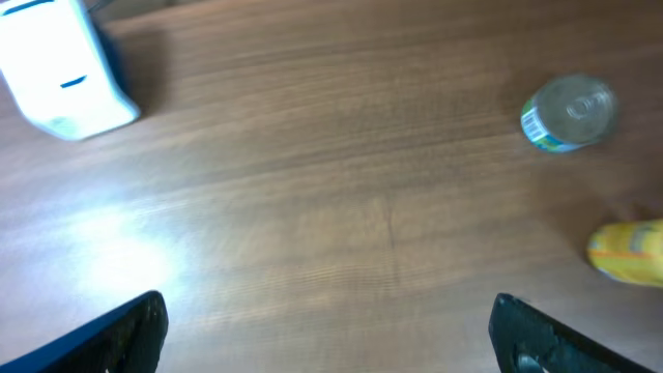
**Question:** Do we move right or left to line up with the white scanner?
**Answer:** left

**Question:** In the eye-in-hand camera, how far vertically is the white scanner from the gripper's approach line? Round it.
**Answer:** 5 centimetres up

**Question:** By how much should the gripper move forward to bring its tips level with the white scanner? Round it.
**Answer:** approximately 28 centimetres

